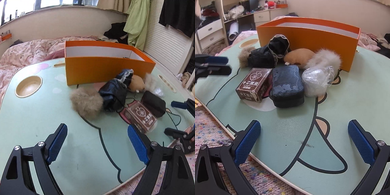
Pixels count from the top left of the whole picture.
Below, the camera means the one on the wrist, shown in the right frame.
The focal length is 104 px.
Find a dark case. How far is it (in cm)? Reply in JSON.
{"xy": [287, 86], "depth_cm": 12.0}
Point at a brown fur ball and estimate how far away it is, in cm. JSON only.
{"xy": [244, 56], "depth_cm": 18.1}
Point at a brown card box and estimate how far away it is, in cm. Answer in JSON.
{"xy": [254, 84], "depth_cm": 13.3}
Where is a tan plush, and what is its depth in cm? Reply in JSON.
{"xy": [298, 56], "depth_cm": 16.1}
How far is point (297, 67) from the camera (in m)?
0.140
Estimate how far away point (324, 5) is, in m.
1.052
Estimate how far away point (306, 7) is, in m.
1.175
